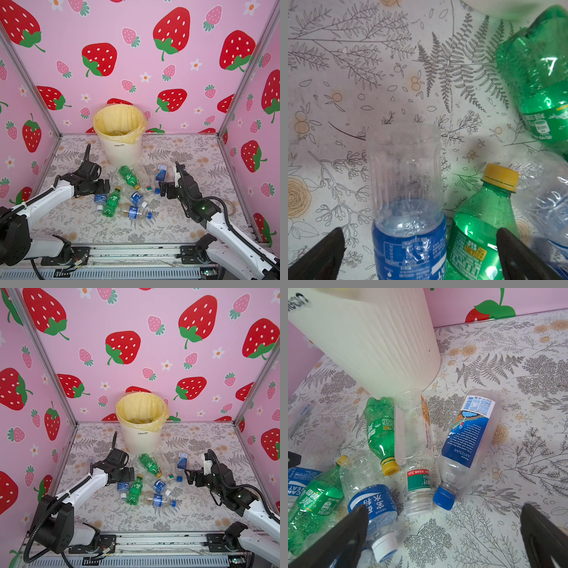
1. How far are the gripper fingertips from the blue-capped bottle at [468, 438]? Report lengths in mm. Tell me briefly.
That's about 138 millimeters.
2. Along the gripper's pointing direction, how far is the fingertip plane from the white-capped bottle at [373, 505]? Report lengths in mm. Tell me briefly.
I'd say 91 millimeters.
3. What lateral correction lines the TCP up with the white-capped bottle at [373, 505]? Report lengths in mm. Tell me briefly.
About 99 millimeters to the left.
